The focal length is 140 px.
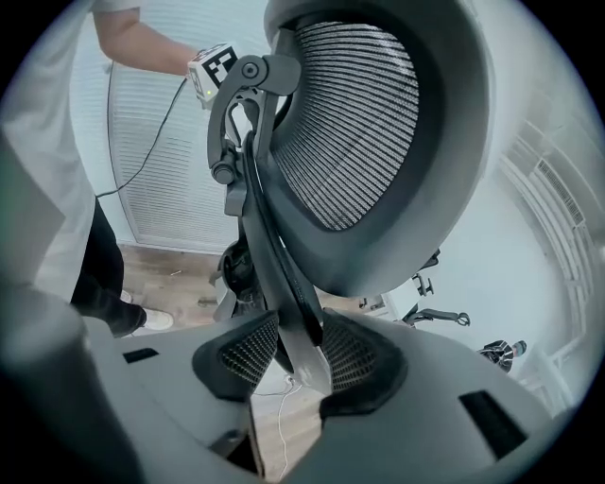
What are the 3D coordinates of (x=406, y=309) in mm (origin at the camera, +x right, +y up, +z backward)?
(665, -453, -754)

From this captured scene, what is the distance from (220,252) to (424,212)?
1328mm

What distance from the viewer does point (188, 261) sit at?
3.054 ft

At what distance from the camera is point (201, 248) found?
103.9cm

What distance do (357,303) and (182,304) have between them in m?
1.776

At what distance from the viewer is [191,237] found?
37.88 inches

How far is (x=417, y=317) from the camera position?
143.4 cm

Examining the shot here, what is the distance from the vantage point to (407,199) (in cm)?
8.7

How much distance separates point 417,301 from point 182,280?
1.798 metres

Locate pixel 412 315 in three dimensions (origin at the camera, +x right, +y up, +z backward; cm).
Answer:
(146.4, -101.4, -150.7)

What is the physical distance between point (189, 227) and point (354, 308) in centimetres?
185.0

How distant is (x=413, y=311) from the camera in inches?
61.62

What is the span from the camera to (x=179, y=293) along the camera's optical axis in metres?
0.766

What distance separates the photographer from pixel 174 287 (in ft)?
2.512

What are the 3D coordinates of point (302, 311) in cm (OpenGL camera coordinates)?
(0.0, -6.3, -11.8)

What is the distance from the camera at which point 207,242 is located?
3.489 ft
